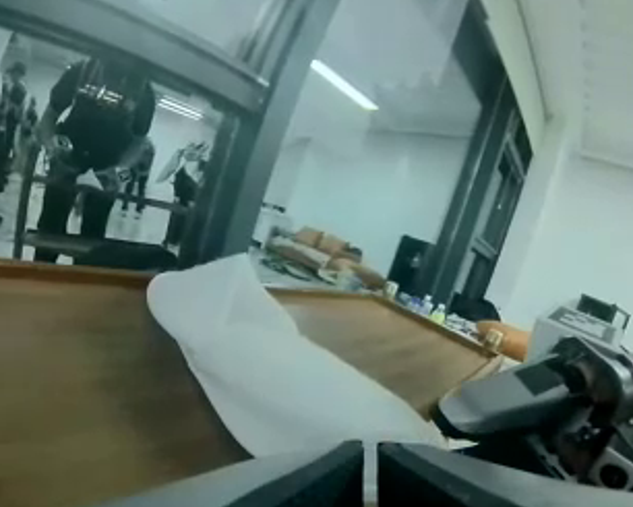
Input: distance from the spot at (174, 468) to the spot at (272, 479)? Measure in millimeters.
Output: 92mm
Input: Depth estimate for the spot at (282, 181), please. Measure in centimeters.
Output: 122.1cm
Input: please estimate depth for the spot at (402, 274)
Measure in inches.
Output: 79.3in
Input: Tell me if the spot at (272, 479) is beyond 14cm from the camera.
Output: No
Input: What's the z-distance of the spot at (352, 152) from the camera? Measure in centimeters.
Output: 141.4cm
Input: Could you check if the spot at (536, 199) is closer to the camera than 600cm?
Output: Yes
